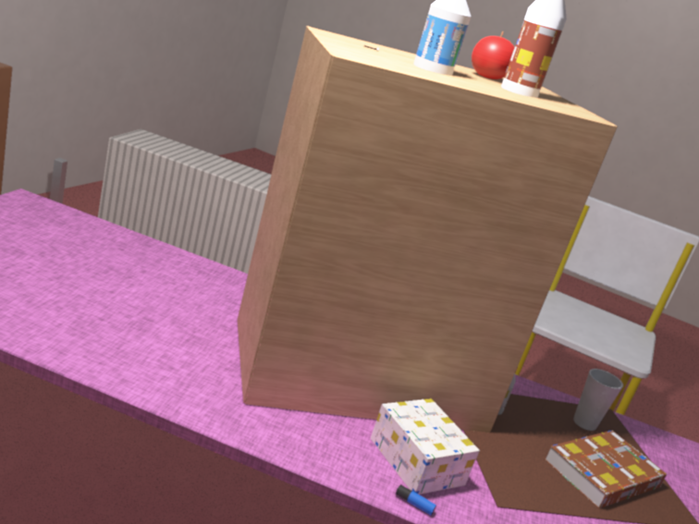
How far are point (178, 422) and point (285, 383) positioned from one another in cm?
19.3

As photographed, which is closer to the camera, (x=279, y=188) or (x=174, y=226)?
(x=279, y=188)

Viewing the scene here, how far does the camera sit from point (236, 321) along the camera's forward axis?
1541 millimetres

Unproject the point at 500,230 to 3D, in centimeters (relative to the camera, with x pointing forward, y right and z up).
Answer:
(122.0, 25.2, 5.3)

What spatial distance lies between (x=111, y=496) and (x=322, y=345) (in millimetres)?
985

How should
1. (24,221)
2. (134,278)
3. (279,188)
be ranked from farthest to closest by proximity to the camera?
(24,221) > (134,278) > (279,188)

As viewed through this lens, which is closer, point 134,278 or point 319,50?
point 319,50

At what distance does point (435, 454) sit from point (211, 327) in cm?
55.5

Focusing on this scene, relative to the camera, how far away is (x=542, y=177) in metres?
1.191

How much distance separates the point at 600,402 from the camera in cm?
148.3

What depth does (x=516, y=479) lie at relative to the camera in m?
1.295

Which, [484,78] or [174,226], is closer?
[484,78]

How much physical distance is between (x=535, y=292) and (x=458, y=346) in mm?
166

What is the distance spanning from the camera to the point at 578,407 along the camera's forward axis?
152.6 centimetres

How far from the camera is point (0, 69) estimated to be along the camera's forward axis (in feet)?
8.411

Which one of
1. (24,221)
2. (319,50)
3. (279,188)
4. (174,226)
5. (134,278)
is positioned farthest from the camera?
(174,226)

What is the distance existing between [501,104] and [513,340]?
43.7 cm

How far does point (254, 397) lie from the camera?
1.278 metres

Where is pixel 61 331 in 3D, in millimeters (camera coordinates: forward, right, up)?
(1336, -528, -127)

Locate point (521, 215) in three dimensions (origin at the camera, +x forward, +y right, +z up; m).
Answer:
(1.215, 0.287, 0.077)

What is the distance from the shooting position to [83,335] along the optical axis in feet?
4.402

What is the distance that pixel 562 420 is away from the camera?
1.522 metres

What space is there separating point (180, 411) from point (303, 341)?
23.5cm
